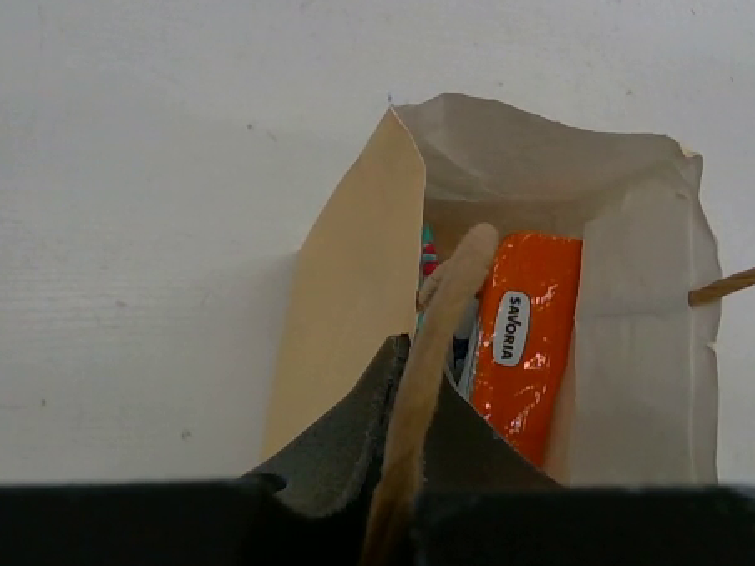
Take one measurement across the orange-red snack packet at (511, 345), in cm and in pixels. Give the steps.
Real span ≈ 2.7 cm
Opposite edges: (478, 341), (567, 354)
Span in the image = √((567 − 478)² + (354 − 341)²) = 90 px
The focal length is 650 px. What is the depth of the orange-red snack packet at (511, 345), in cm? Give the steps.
Depth = focal length × real span / span in the image = 650 × 2.7 / 90 = 19.5 cm
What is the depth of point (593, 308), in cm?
19.1
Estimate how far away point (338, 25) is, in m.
0.366
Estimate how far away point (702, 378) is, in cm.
16.5
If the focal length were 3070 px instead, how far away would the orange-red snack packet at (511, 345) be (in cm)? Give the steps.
Depth = focal length × real span / span in the image = 3070 × 2.7 / 90 = 92.1 cm
